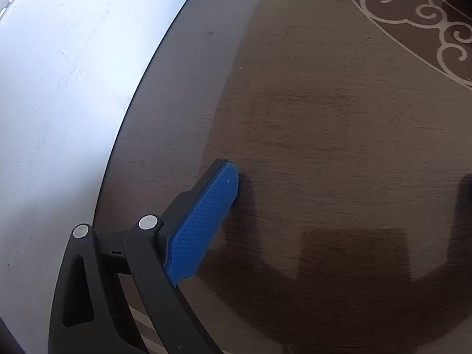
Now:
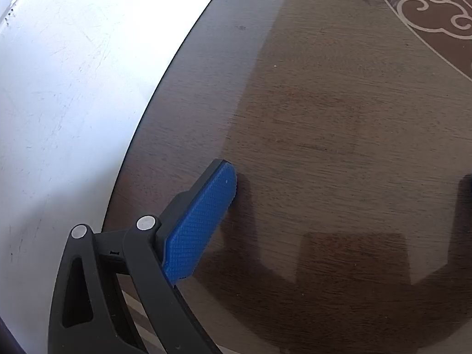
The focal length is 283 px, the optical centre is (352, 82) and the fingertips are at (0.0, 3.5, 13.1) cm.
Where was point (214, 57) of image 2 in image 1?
[185, 63]
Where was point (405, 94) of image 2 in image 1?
[369, 86]
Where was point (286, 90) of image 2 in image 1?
[251, 91]
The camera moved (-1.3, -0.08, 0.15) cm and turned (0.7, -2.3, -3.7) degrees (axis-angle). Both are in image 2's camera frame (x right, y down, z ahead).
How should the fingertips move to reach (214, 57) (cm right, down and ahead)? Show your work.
In image 1: (185, 63)
Lens distortion: too large to triangulate
Estimated depth: about 15.5 cm
Right of the camera: about -8.3 cm
Down from the camera: about -1.5 cm
From the fingertips = (right, down, depth) - fingertips = (-8.3, -1.5, 15.5) - (0.0, 3.5, 13.1) = (-8.3, -5.0, 2.4) cm
Would closing now pinch that exact spot? no
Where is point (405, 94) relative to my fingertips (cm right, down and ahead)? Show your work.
In image 1: (369, 86)
Lens distortion: small
Corrected for the turn = (369, 86) rotated by (-0.7, 2.3, 3.7) degrees = (380, 91)
Disparity in x = 380 - 405 = -25 px
Pixels from centre = 380 - 352 = 28 px
Depth = (focal length * move right - pixels from centre * move ahead) / disparity = (283 * (-1.3) - 28 * 0.15) / (-25) = (-367.9 - 4.2) / (-25) = -372.1 / (-25) = 14.9 cm
Right of the camera = (x - centre x) * depth / focal length = (405 - 352) * 14.9 / 283 = 2.8 cm
Down from the camera = (y - centre y) * depth / focal length = (94 - 82) * 14.9 / 283 = 0.6 cm
From the fingertips = (right, down, depth) - fingertips = (2.8, 0.6, 14.9) - (0.0, 3.5, 13.1) = (2.8, -2.9, 1.8) cm
Would closing now pinch that exact spot? no
